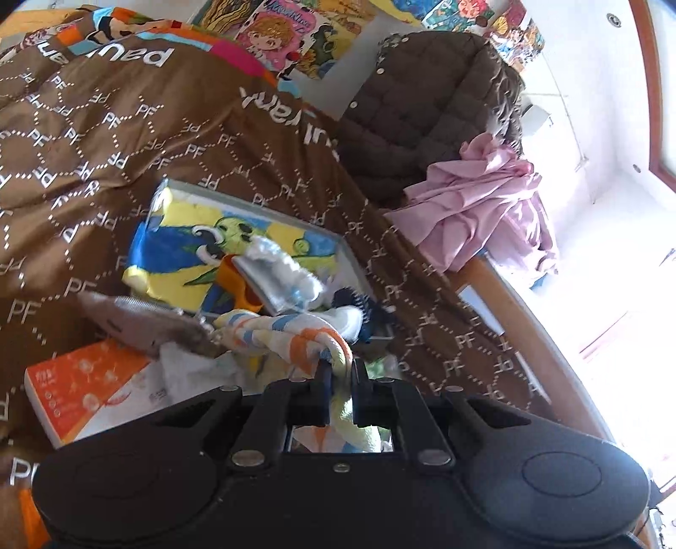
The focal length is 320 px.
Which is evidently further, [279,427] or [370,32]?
[370,32]

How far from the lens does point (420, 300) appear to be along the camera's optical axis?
55.5 cm

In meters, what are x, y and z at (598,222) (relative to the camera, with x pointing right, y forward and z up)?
(2.392, 2.180, 0.645)

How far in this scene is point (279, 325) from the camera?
0.167m

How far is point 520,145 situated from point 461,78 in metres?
0.366

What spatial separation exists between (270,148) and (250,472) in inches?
24.51

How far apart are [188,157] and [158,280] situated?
0.884 ft

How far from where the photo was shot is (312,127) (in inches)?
26.13

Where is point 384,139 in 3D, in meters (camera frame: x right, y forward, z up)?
(0.121, 0.822, 0.430)

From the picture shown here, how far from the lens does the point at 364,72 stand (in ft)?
3.273

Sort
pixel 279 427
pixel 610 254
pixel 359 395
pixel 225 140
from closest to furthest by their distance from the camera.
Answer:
pixel 279 427, pixel 359 395, pixel 225 140, pixel 610 254

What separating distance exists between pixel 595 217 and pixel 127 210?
3.306m

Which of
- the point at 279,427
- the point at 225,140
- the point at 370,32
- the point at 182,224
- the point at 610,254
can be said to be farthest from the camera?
the point at 610,254

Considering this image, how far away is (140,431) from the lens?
2.39 inches

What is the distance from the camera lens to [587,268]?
2223 mm

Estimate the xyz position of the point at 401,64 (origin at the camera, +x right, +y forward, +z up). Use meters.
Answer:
(0.175, 0.746, 0.670)

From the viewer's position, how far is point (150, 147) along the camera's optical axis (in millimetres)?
414

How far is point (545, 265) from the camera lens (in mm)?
736

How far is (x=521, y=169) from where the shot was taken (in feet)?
2.187

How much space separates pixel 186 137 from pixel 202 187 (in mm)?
101

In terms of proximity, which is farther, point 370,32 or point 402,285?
point 370,32

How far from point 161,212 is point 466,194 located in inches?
22.70

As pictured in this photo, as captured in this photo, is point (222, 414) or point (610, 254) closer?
point (222, 414)
